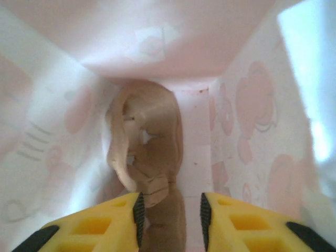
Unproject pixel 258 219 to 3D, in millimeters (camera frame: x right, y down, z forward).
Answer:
(30, 32, 69)

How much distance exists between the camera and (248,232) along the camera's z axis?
2.33 inches

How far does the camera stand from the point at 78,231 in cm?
6.4

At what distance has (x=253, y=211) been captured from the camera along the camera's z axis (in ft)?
0.232

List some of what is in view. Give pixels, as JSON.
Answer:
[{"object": "carrier", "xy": [147, 152]}, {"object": "bag", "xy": [252, 105]}]

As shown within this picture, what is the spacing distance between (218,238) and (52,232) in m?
0.051

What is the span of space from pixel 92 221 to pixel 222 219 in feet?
0.146

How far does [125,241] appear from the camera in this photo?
6.7cm

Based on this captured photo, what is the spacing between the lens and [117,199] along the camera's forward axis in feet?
0.271

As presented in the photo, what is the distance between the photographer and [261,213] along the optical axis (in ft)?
0.228

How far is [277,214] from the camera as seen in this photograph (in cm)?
6.8

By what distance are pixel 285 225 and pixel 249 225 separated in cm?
1.3

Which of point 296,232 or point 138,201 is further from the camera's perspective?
point 138,201

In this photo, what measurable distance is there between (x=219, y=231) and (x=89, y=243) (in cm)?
3.9

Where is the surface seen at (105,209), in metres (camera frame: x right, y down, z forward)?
(-0.023, 0.030, 0.074)

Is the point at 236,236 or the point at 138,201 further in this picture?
the point at 138,201

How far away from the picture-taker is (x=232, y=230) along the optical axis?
6.0 cm
